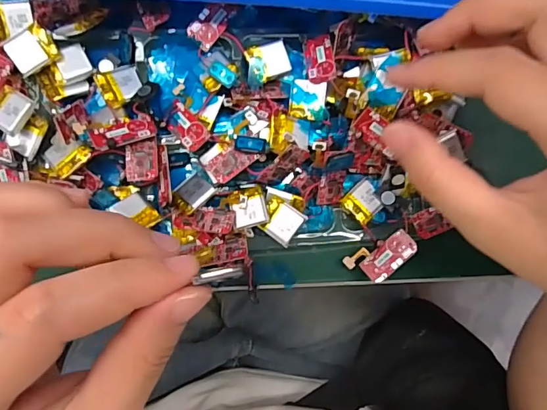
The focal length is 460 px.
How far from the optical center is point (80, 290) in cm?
11.5

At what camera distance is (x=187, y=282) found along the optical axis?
0.129m

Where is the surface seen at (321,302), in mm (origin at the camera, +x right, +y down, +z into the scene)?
(40, 80, 374)

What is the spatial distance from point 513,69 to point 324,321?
26.9 centimetres

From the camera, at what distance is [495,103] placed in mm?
157

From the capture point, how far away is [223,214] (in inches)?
8.92

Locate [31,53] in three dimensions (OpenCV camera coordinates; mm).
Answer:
(-114, -72, 216)

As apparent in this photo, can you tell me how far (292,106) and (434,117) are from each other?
0.232ft

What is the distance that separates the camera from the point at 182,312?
0.127 meters

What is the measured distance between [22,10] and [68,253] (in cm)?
15.1

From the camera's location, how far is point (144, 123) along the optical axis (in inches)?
8.61

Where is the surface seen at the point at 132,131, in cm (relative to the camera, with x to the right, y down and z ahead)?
(-6.6, -3.5, 21.4)

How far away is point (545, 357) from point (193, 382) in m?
0.244

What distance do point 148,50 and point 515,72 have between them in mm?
168

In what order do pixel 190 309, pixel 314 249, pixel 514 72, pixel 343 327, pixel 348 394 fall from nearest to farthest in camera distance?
pixel 190 309, pixel 514 72, pixel 314 249, pixel 348 394, pixel 343 327

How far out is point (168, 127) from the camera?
229mm

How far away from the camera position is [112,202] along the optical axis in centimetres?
22.1

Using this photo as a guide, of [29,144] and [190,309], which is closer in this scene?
[190,309]

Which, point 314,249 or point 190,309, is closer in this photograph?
point 190,309

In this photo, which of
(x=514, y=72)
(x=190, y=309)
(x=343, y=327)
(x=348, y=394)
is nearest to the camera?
(x=190, y=309)

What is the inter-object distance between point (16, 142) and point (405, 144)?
0.573 ft

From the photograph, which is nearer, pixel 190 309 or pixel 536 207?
pixel 190 309

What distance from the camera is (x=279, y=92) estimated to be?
0.236 metres
